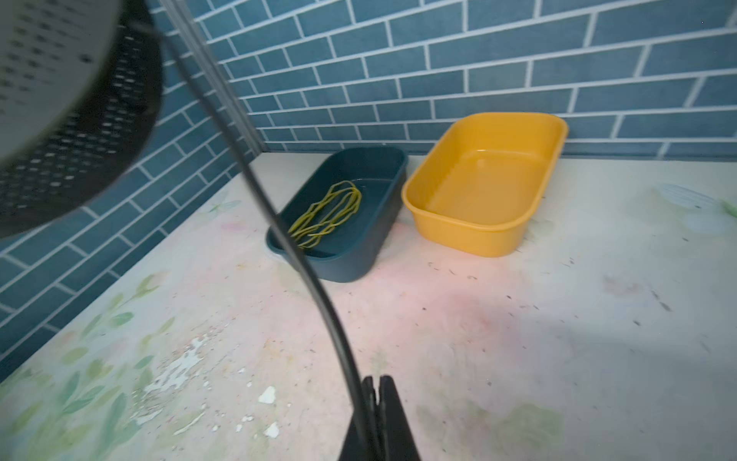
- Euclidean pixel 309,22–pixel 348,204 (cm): 33.3
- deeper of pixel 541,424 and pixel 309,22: pixel 309,22
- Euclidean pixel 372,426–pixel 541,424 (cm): 22.1
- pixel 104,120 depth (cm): 13.8
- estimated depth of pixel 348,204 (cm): 45.9
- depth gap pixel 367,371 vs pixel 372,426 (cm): 20.9
